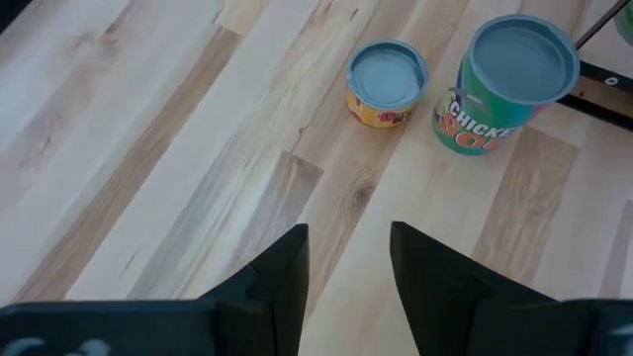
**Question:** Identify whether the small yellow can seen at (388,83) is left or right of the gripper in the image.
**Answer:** right

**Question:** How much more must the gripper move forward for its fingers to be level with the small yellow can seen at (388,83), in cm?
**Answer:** around 17.2 centimeters

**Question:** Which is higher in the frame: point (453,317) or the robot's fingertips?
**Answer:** the robot's fingertips

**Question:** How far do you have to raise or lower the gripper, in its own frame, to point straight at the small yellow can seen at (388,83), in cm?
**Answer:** up by 4.2 centimeters

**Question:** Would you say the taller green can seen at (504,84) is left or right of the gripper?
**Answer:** right

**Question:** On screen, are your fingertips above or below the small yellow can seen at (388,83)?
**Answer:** below

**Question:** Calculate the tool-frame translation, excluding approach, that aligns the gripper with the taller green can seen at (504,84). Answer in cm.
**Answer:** right by 10.4 centimeters, up by 4.5 centimeters

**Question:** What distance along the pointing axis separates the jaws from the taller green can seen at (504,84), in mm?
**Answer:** around 108 millimeters

